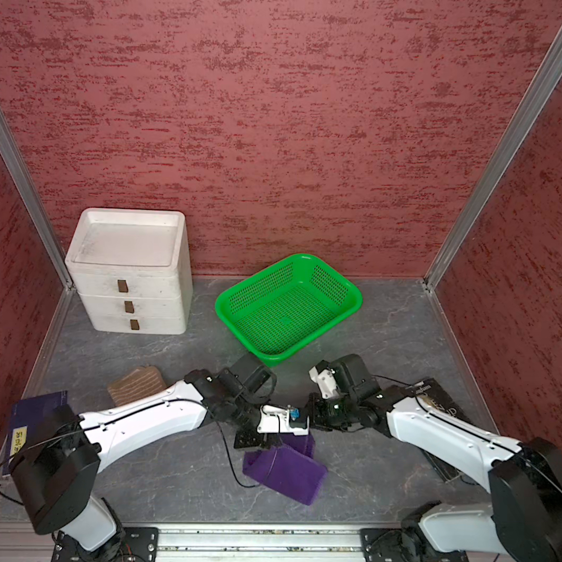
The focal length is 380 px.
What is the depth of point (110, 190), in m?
1.02
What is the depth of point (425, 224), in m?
1.11
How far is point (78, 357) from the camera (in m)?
1.04
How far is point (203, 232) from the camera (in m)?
1.13
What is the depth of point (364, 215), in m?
1.08
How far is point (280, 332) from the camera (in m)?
1.09
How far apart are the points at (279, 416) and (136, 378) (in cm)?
44.7
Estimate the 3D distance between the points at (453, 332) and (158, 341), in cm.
89.2
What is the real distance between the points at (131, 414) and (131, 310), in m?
0.54
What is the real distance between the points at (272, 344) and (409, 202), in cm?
54.5
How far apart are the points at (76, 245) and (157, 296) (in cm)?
23.7
